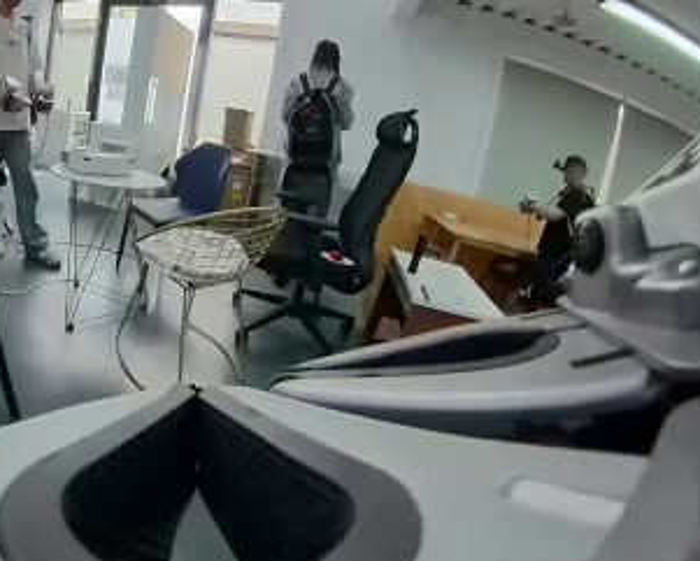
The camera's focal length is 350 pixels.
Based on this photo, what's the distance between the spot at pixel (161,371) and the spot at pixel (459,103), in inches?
Approx. 149.8 inches.
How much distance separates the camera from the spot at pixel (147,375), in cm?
Approx. 119.4 centimeters.
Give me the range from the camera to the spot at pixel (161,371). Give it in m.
Approx. 1.250 meters.
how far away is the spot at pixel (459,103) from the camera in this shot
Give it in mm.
Approx. 3669 millimeters.
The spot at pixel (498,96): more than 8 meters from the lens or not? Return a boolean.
False
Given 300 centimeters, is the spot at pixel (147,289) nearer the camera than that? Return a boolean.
True
